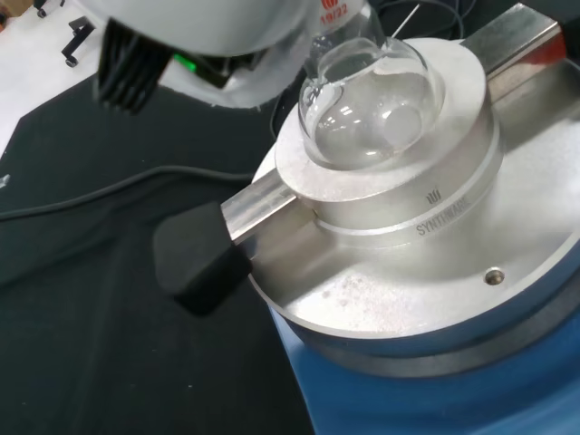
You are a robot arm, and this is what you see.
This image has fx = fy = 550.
**nearer the camera? the spot at pixel (x=6, y=62) or the spot at pixel (x=484, y=36)
1. the spot at pixel (x=6, y=62) 2. the spot at pixel (x=484, y=36)**
2

**What distance separates the spot at pixel (x=34, y=130) from the camera?
1. 96.5 inches 2. 28.2 inches 3. 52.2 inches 4. 15.2 inches**
2

**Distance to the spot at pixel (x=111, y=221) exceeds distance to the spot at pixel (x=516, y=60) by how much?
1. 3.1 inches 2. 12.0 inches 3. 1.6 inches 4. 6.1 inches**
2

